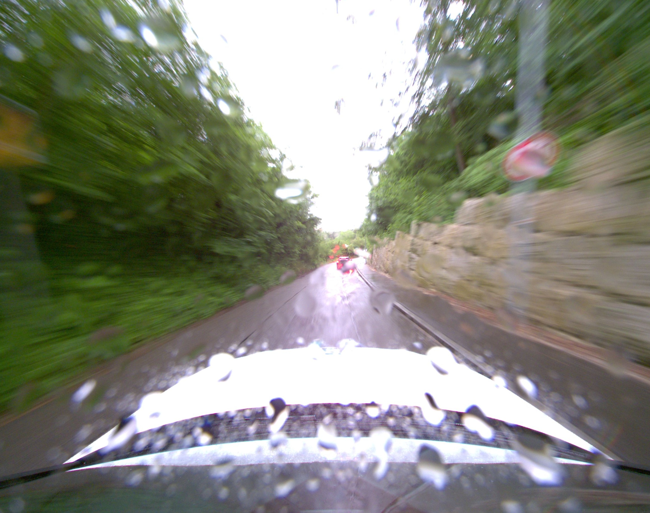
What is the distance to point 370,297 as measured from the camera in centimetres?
893

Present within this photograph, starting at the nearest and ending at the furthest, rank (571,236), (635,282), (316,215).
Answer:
(635,282)
(571,236)
(316,215)

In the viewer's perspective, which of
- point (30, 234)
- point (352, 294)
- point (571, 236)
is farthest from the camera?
point (352, 294)

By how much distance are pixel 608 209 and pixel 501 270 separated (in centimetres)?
212

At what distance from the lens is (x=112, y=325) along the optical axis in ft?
12.8

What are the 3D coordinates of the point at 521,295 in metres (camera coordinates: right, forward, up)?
(3.59, 4.54, -0.75)

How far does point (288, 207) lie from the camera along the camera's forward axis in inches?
628

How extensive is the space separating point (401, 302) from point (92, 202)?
7963mm

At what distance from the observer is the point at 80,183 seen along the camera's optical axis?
337 centimetres

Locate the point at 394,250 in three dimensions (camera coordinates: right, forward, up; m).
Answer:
(3.90, 14.64, 0.27)

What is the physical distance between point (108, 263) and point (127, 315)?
64.4 inches

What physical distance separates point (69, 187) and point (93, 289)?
1.95m

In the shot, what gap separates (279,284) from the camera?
42.9 feet

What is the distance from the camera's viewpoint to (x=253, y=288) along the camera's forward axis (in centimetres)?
953

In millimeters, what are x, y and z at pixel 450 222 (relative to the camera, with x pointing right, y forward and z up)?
(3987, 8056, 1070)

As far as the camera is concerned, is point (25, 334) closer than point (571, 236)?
Yes

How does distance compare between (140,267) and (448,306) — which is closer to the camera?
(140,267)

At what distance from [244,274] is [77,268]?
5.60 m

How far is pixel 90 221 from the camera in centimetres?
534

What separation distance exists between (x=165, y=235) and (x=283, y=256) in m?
10.1

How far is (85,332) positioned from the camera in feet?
11.6

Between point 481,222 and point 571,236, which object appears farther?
point 481,222

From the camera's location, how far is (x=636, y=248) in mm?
2928
